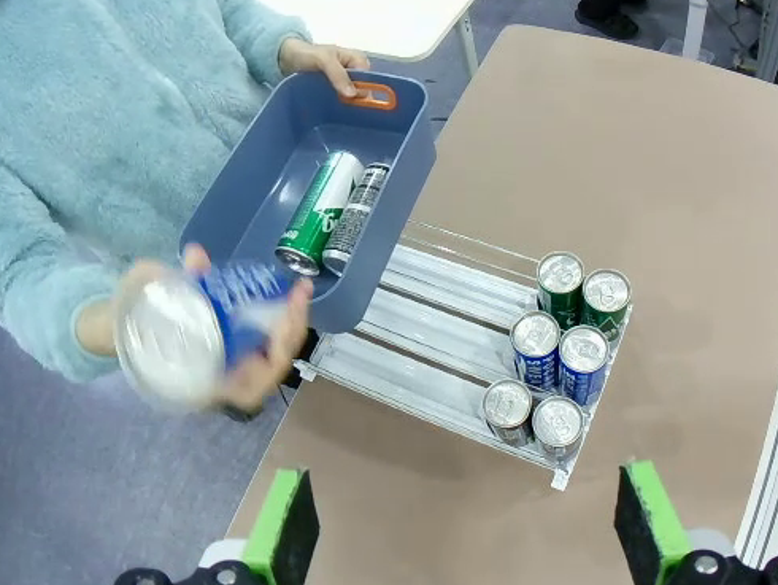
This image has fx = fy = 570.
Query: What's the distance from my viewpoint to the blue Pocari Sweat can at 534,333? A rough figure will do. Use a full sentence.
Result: From the lens, the blue Pocari Sweat can at 534,333 is about 59 centimetres away.
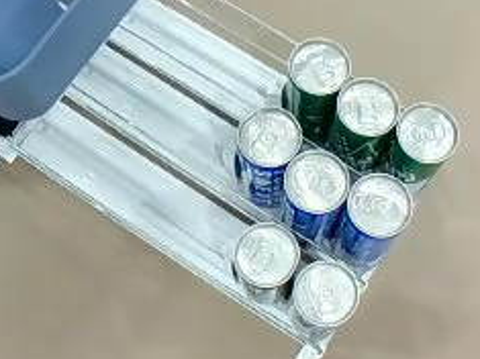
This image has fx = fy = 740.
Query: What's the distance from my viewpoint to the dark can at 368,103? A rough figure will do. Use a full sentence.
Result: From the lens, the dark can at 368,103 is about 58 centimetres away.
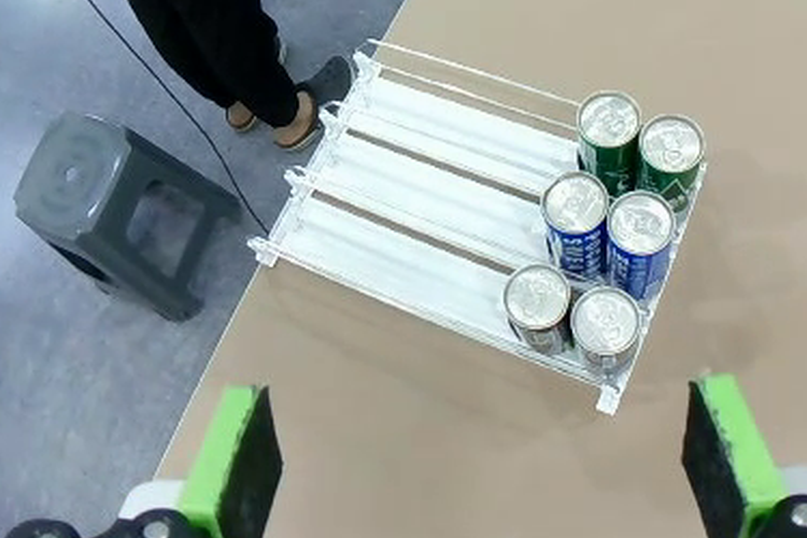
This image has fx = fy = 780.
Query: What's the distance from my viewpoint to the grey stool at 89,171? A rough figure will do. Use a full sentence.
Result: From the lens, the grey stool at 89,171 is about 142 centimetres away.
